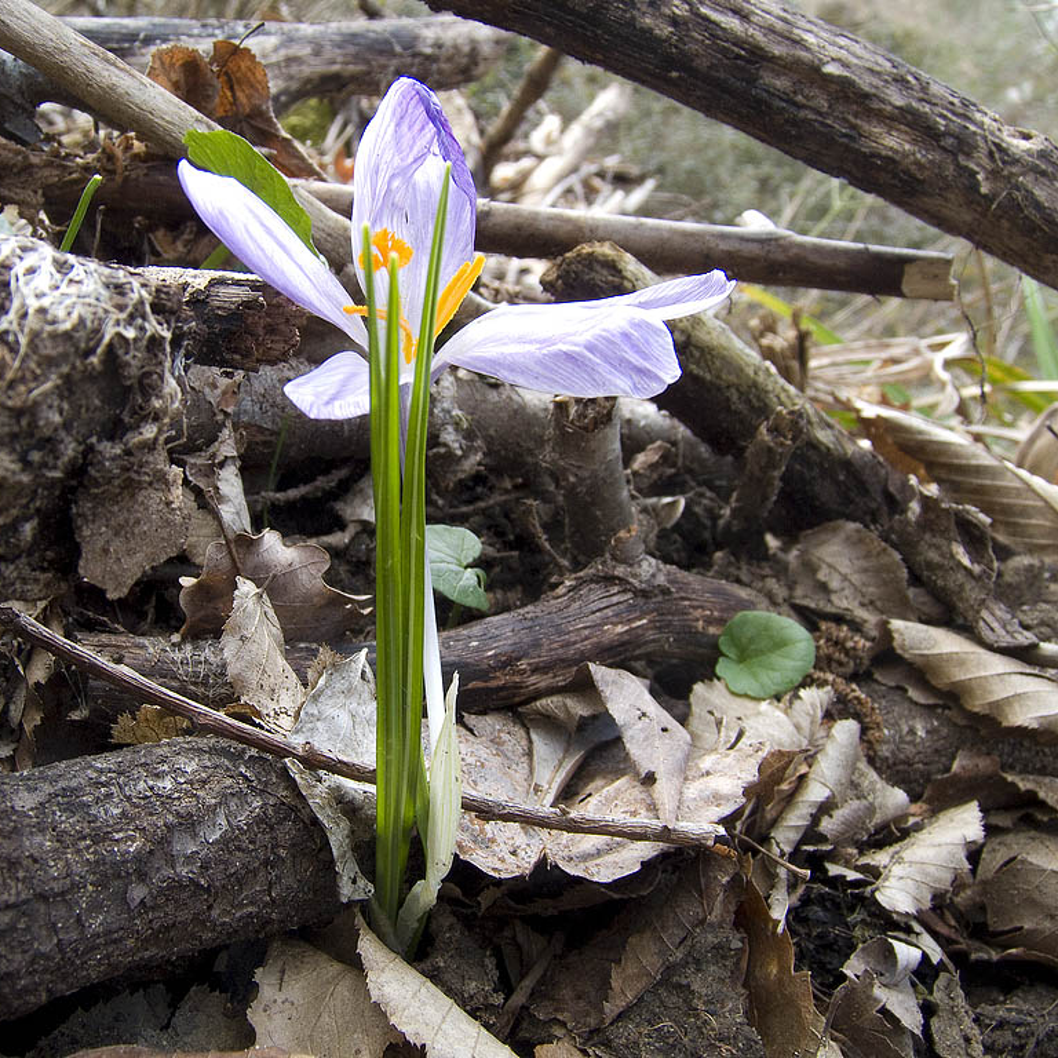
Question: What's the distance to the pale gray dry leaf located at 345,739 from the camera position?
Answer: 7.5 inches

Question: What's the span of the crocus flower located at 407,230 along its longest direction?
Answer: 2.7 inches

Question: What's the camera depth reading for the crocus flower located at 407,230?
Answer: 6.6 inches

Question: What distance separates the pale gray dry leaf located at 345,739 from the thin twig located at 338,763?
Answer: 0.6 inches

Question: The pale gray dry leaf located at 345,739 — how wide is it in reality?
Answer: 0.5 inches

